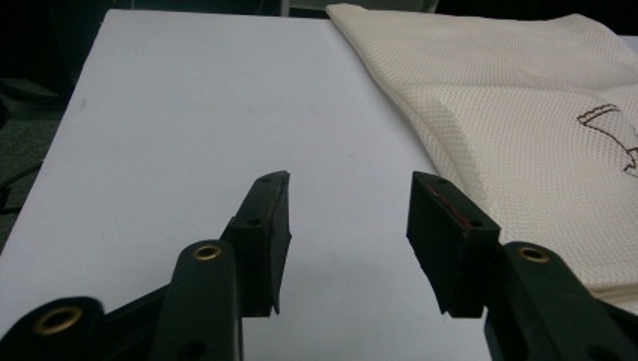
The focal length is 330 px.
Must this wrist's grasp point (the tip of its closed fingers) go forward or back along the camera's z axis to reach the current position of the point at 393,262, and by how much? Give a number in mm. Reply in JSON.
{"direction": "forward", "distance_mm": 59}

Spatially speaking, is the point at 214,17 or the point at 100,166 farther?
the point at 214,17

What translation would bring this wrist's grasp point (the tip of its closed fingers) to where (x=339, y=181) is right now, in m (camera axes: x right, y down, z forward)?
(0.003, -0.007, 0.094)

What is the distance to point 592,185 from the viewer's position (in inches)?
9.37

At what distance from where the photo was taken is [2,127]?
1.013 meters

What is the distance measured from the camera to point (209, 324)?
51mm

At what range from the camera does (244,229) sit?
0.237ft

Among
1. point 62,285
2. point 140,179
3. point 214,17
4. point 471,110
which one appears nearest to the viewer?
point 62,285

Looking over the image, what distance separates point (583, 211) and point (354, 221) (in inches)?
6.26

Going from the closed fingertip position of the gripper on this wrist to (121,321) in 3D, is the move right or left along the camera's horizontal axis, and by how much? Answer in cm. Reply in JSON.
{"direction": "left", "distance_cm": 4.7}

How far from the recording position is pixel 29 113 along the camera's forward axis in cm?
104.4

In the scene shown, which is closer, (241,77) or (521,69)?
(241,77)

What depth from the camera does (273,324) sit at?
142 millimetres

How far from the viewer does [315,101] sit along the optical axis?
267 mm

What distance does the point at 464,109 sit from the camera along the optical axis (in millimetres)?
255

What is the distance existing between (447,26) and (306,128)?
32.1 centimetres

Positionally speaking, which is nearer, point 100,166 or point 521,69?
point 100,166

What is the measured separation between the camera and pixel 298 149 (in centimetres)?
22.3

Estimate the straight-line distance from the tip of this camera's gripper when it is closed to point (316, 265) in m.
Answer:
0.062

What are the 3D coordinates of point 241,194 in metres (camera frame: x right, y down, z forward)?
(-0.045, 0.008, 0.189)

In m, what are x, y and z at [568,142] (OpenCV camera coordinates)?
(0.209, -0.032, 0.271)

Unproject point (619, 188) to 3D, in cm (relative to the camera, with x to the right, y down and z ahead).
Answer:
(22.3, 0.6, 24.0)

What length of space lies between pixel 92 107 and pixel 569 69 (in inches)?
19.80

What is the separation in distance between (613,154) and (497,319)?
0.949 ft

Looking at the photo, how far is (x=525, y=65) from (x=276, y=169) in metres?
0.353

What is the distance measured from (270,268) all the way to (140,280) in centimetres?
10.2

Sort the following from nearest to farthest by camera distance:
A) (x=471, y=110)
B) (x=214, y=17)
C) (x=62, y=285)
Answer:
(x=62, y=285) < (x=471, y=110) < (x=214, y=17)
